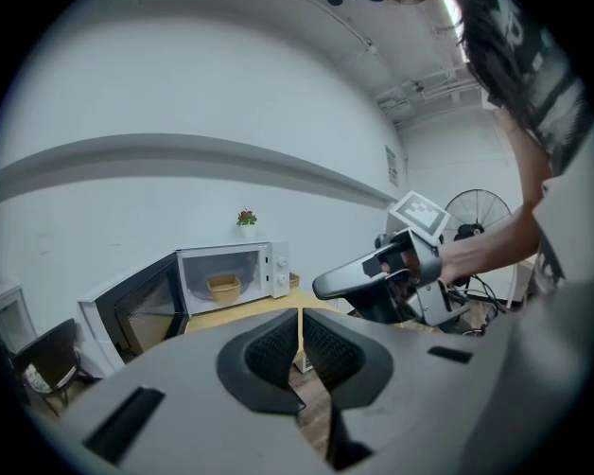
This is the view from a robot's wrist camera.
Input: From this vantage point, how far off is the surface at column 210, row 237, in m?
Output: 0.714 metres.
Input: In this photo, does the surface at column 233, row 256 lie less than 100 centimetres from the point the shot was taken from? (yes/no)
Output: Yes.
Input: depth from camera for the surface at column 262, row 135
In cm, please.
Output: 68.7 centimetres.
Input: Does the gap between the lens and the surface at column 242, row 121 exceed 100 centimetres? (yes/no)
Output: No.
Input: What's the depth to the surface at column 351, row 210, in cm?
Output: 140.3 centimetres.
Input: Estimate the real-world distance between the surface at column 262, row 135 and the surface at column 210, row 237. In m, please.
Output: 0.636 metres.
